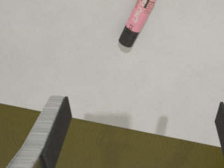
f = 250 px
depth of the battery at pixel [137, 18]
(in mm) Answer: 212 millimeters.
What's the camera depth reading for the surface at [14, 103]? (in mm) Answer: Approximately 316 millimeters.
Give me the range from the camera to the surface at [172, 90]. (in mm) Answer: About 275 millimeters.
